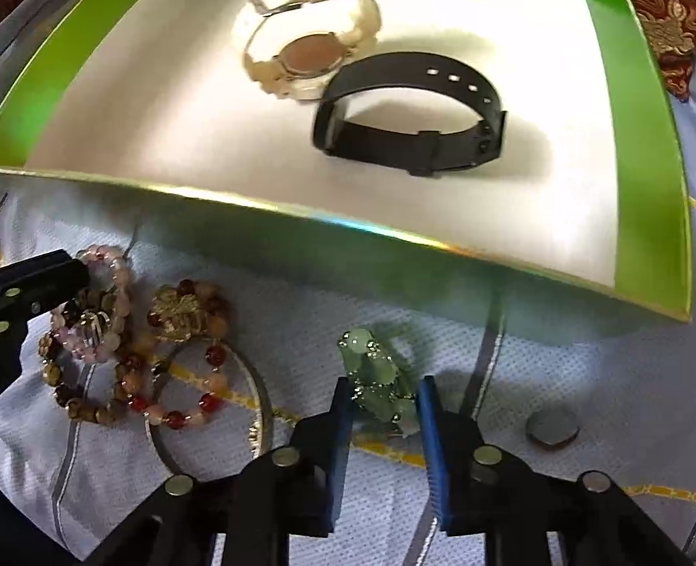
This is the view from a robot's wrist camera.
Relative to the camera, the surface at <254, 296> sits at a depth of 5.0 inches.
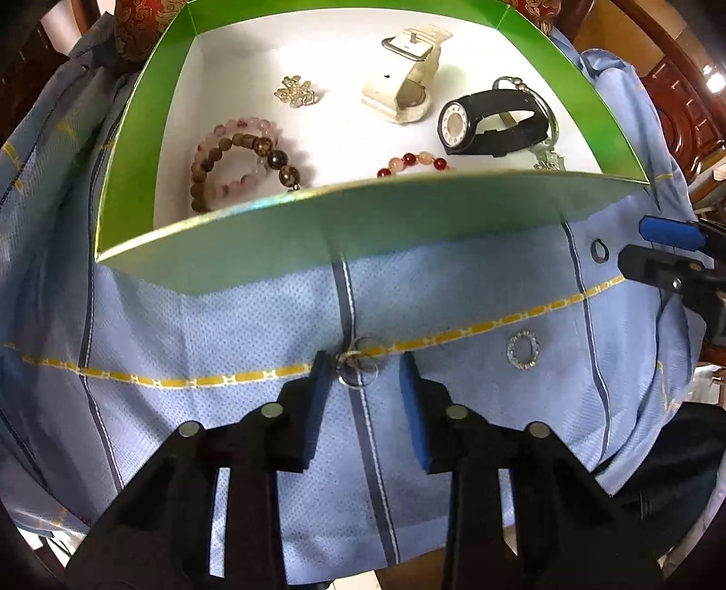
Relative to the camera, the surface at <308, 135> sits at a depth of 5.7 inches.
